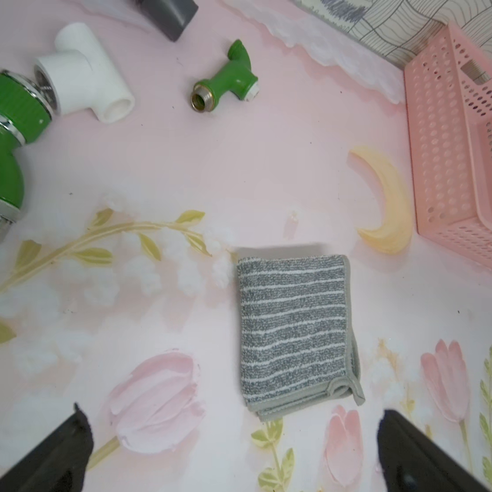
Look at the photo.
> Which way must you shift to be aligned with the dishcloth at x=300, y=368: left or right?
Right
> Looking at this wrist-camera photo, should the end effector go up or down to be pointed right at the green tap at x=236, y=78?
Up
> 7 in forward along the gripper axis — would that still leave it short of the green tap at x=236, y=78?
Yes
